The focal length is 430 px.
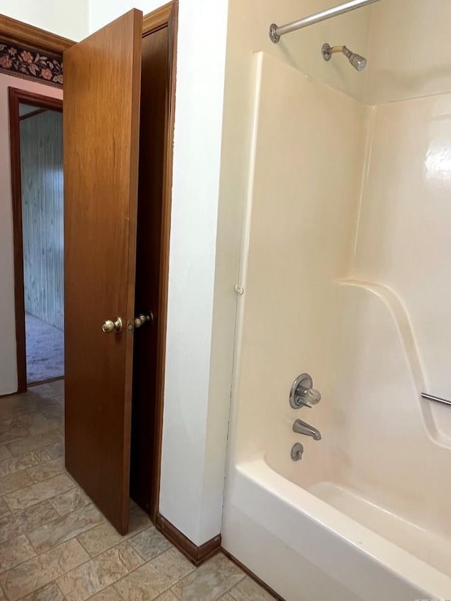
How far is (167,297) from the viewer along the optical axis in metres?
1.56

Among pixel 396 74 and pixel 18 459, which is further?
pixel 18 459

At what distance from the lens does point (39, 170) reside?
13.9 ft

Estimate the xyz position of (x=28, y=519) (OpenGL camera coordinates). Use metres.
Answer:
(-0.81, -0.90, -1.76)

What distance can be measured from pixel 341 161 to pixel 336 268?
0.43 meters

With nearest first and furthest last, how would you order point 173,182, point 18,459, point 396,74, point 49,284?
point 173,182
point 396,74
point 18,459
point 49,284

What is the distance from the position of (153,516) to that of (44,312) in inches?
133

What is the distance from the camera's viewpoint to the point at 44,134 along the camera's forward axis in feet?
13.4

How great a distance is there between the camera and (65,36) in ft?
5.50

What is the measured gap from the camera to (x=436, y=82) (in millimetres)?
1644

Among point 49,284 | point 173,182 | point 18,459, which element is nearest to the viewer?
point 173,182

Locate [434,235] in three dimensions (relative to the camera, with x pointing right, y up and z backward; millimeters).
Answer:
(820, 256, -1688)

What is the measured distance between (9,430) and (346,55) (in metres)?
2.46

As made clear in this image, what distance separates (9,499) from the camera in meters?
1.86

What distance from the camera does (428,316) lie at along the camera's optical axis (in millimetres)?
1725

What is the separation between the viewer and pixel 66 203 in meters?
1.81

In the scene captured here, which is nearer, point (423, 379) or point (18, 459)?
point (423, 379)

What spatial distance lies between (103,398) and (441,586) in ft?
4.06

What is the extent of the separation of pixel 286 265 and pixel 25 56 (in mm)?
1644

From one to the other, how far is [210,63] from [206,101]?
107 millimetres

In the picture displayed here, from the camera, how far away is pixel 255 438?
5.22 ft

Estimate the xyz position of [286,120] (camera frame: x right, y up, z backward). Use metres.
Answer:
(0.20, 0.60, -1.43)
